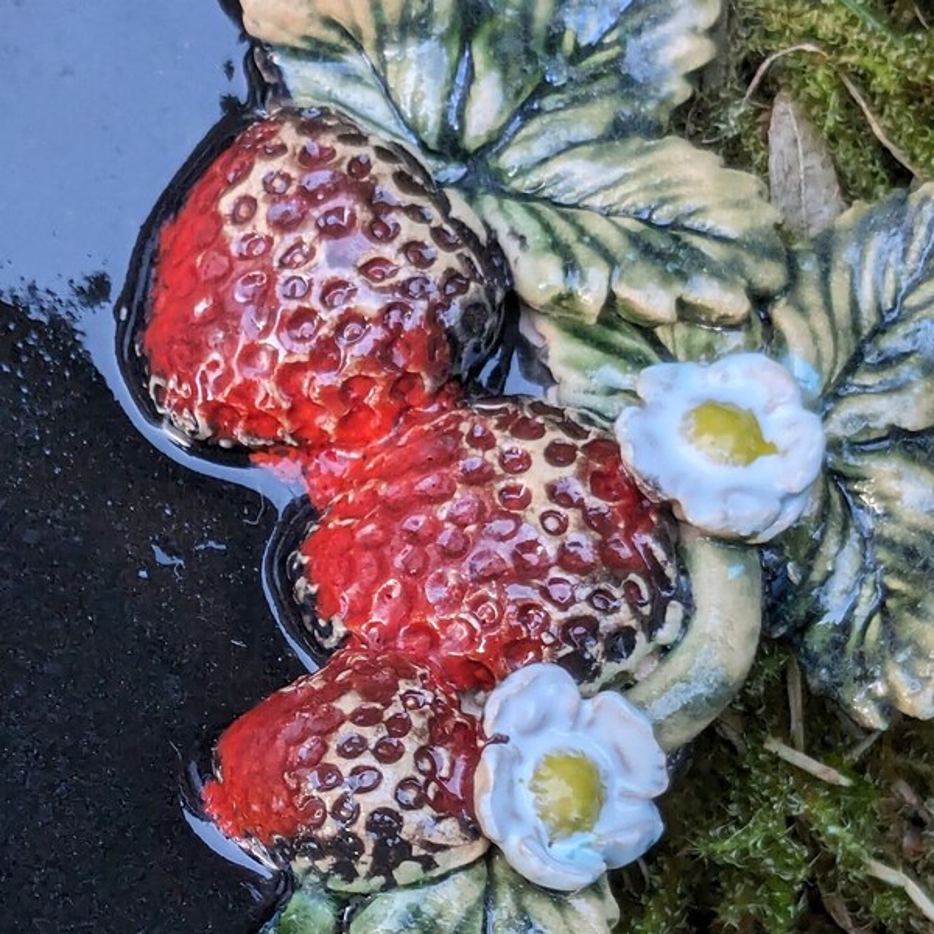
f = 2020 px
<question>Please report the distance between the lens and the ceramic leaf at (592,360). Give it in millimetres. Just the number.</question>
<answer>194</answer>
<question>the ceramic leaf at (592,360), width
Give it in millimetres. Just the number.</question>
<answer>12</answer>
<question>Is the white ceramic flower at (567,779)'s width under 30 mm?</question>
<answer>Yep</answer>
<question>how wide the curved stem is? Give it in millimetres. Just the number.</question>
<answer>7</answer>
